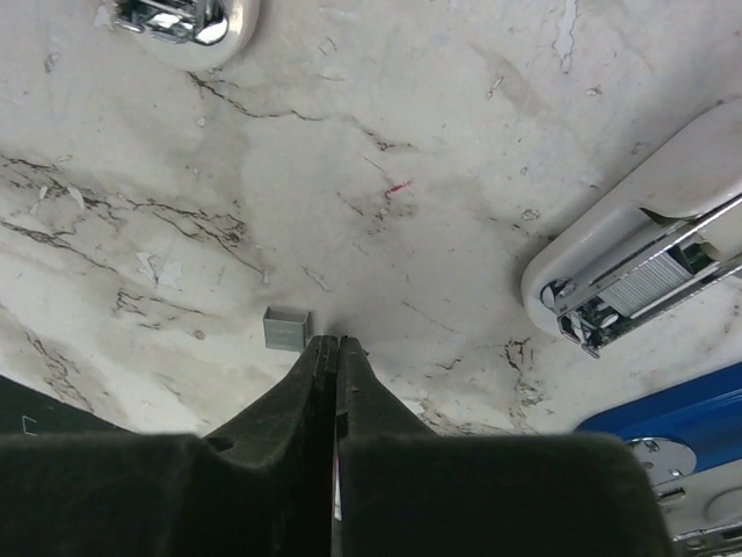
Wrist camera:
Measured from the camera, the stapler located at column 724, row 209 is 9 cm away.
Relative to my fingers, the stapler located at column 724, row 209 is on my right.
